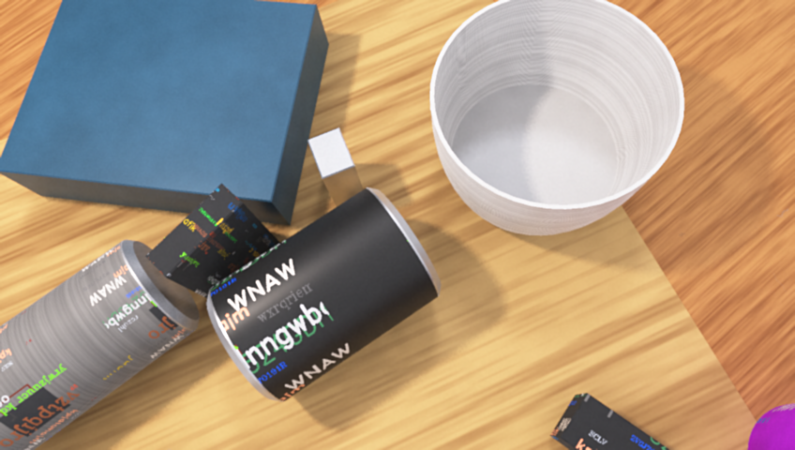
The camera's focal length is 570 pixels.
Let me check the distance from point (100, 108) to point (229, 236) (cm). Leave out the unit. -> 13.9
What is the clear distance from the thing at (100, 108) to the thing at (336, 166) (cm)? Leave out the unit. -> 1.5
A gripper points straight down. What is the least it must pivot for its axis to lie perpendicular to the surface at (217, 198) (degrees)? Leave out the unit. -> 0
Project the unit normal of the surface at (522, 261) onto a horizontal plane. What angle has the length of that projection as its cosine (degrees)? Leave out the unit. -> 90
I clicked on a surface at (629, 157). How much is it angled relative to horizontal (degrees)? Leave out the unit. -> 76
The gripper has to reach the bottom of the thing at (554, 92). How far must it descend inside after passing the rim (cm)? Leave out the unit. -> 7.7
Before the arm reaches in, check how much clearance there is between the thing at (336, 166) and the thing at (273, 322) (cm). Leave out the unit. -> 1.3
